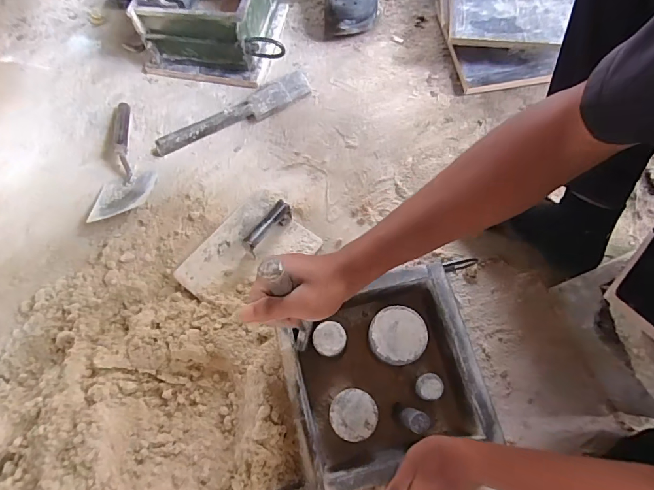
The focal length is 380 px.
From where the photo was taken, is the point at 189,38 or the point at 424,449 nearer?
the point at 424,449

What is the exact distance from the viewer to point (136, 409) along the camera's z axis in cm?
54.9

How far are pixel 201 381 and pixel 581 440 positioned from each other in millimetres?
563

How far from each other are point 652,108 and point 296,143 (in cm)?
58.8

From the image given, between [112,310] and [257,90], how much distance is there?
0.494 meters

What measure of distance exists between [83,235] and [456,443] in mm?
696

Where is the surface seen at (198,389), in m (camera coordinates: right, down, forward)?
(-0.192, 0.215, 0.573)

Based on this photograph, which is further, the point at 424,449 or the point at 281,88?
the point at 281,88

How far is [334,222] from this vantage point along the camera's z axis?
694mm

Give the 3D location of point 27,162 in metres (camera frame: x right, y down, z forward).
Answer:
(-0.570, -0.158, 0.732)

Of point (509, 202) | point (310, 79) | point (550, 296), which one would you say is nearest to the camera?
point (509, 202)

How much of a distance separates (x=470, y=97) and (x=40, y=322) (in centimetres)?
87.1

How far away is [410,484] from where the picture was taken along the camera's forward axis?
0.416m

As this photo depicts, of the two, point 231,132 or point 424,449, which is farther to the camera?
point 231,132

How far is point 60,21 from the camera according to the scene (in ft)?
2.934

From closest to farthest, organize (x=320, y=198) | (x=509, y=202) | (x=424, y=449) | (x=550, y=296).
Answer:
(x=509, y=202) < (x=424, y=449) < (x=550, y=296) < (x=320, y=198)

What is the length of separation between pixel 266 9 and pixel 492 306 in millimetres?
754

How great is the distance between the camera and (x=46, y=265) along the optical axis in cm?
70.5

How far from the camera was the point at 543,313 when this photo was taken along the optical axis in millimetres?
612

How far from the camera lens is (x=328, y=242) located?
2.221 feet

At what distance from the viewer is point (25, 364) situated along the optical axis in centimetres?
61.5

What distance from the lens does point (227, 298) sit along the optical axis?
61.4 centimetres

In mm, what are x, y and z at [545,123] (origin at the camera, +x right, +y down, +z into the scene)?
(181, -100, 317)
